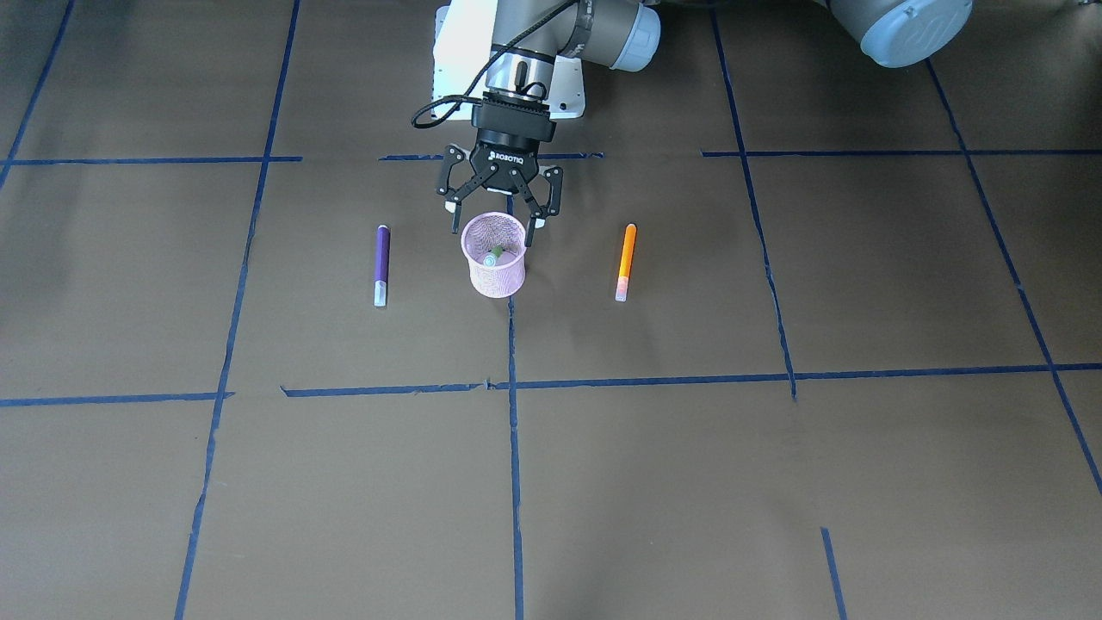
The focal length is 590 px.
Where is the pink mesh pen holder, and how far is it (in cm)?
(495, 243), 90.6 cm
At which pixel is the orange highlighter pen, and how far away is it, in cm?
(629, 244), 92.6 cm
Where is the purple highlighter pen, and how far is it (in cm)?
(382, 254), 90.4 cm
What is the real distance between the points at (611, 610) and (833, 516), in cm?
31.8
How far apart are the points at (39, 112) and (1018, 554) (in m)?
1.608
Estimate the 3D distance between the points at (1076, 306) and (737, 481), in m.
0.632
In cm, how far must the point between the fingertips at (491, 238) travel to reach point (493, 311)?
16.4
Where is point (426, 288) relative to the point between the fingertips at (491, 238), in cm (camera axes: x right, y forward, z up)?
-11.2, 14.4, -5.5
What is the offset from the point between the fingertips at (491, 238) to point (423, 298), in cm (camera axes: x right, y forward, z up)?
-11.6, 14.1, -7.0
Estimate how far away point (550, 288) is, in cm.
89.4
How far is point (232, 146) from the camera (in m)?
0.977
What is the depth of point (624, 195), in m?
0.974
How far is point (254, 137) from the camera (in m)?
0.986
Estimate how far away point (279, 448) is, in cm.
78.6
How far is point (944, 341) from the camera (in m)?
0.892
